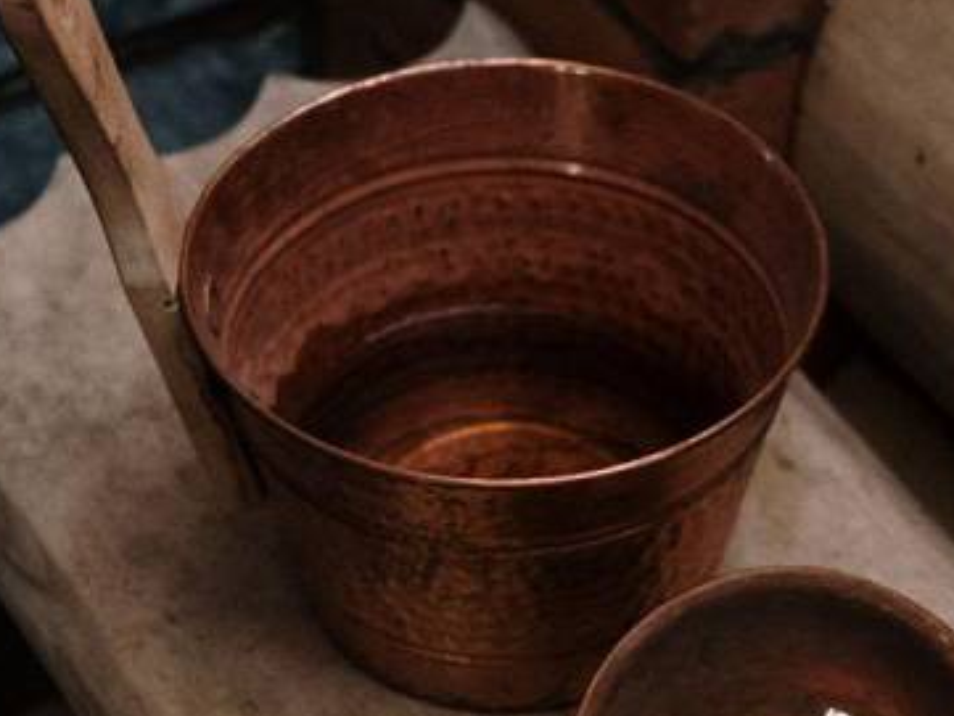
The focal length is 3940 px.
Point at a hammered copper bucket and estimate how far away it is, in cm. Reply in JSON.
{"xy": [461, 336], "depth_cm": 149.9}
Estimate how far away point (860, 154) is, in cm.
169.7
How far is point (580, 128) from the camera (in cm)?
146.3
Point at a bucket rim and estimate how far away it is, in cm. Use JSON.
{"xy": [587, 80], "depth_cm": 144.9}
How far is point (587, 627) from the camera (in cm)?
140.0
